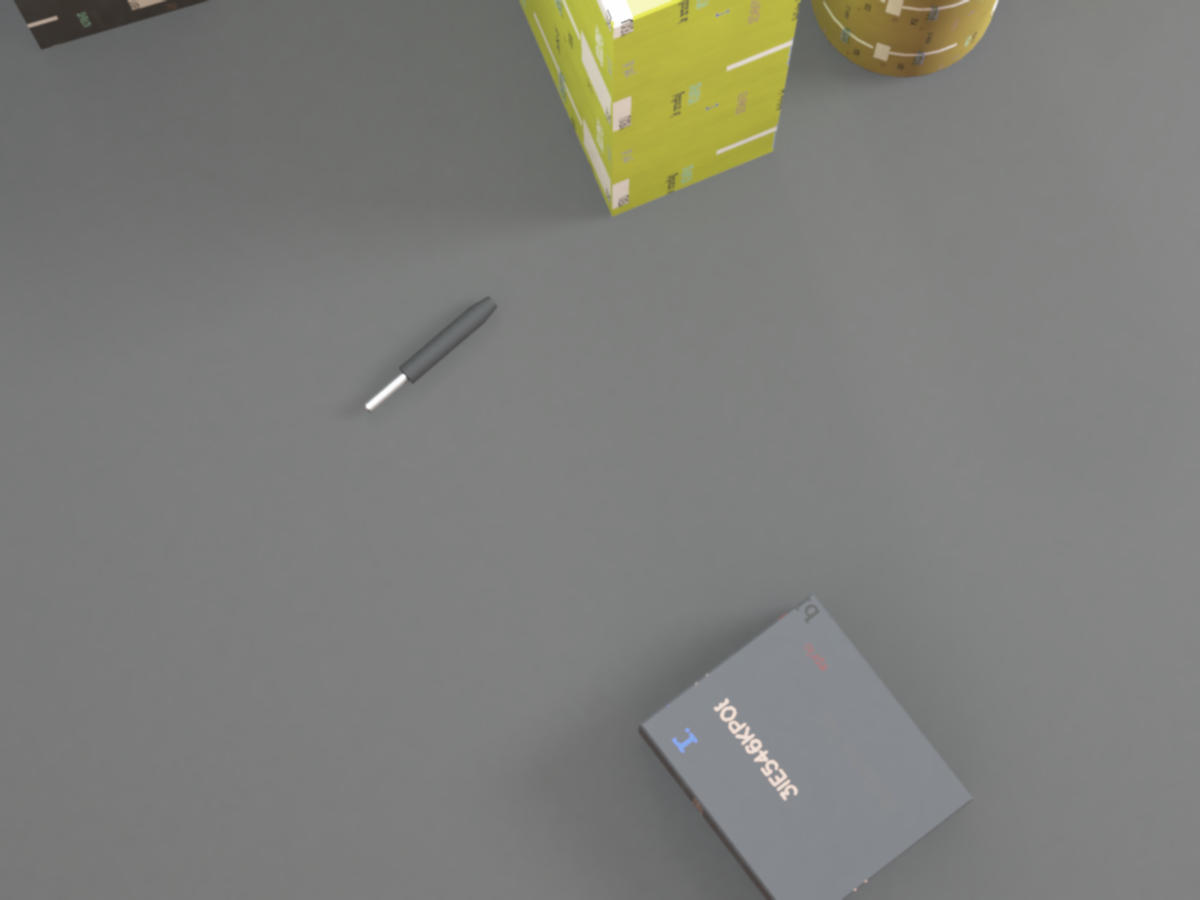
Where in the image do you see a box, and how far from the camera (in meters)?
(804,760), 1.142 meters

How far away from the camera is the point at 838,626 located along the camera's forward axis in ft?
3.774

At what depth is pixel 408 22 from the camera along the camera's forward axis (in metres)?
1.217

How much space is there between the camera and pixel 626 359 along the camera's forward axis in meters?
1.195

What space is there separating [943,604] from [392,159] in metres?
0.248

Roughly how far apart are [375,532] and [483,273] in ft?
0.324

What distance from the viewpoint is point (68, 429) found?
1.191m

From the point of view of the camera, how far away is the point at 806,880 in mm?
1135

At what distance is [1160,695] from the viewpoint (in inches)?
46.23

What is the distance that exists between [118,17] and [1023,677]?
391 millimetres

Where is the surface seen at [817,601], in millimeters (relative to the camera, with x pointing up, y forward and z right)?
(-51, 1151, 73)

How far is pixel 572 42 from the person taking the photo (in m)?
1.104

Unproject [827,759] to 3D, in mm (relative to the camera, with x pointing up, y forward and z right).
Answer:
(-103, 1142, 76)

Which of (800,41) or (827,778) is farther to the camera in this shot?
(800,41)

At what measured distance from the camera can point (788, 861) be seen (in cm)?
113.6

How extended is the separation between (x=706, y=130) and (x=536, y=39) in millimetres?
100
